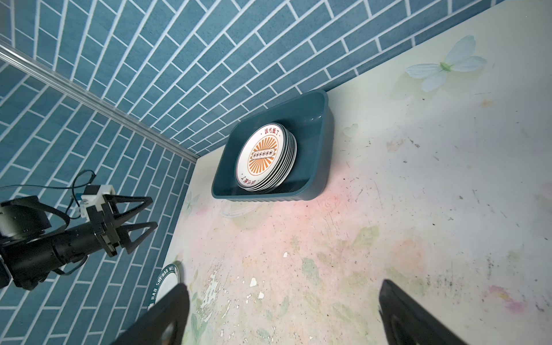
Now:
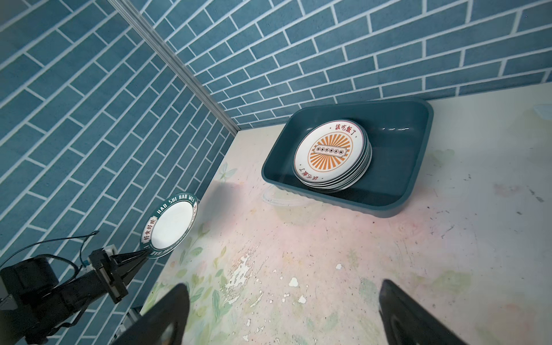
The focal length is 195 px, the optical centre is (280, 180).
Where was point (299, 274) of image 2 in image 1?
[256, 273]
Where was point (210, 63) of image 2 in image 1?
[149, 106]
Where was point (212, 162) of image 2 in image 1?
[178, 195]
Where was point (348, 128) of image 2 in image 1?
[274, 130]
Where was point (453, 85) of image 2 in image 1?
[350, 68]
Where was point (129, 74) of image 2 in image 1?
[73, 137]
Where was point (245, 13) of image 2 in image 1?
[159, 57]
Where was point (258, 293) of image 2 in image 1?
[227, 303]
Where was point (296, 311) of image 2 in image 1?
[258, 308]
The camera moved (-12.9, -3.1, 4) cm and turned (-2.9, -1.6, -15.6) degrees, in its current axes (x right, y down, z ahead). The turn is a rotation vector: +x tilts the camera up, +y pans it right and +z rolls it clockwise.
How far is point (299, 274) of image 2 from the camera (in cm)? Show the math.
In image 1: (256, 273)
Lens distortion: small, but non-square pixels can throw off triangulation
Depth by eye ≈ 41.1 cm
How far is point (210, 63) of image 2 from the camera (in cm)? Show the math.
In image 1: (149, 106)
Lens distortion: small, but non-square pixels can throw off triangulation
Depth by eye ≈ 65.8 cm
